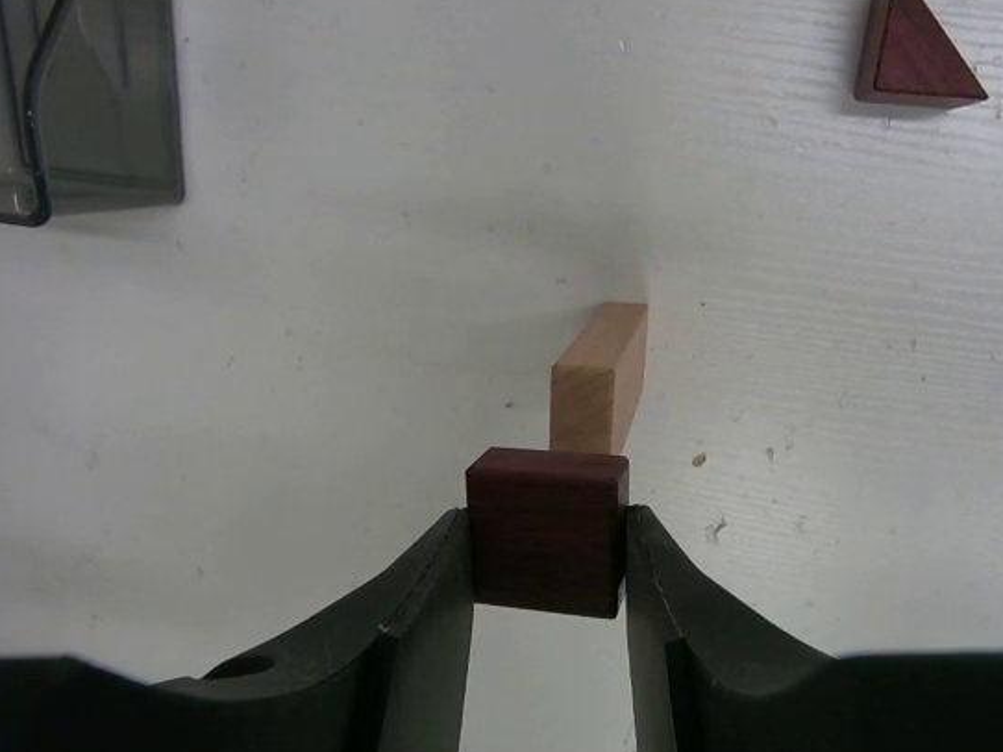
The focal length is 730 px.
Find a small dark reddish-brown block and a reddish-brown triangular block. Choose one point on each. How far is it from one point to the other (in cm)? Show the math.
Small dark reddish-brown block: at (546, 510), depth ≈ 13.7 cm
Reddish-brown triangular block: at (913, 65), depth ≈ 18.4 cm
Offset across the image ≈ 14.1 cm
Depth offset = 18.4 - 13.7 = 4.7 cm
Total distance = √(offset across the image² + depth offset²) = √(14.1² + 4.7²) = 14.9 cm
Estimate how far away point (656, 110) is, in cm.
22.5
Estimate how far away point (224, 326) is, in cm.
27.4
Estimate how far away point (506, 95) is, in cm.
23.1
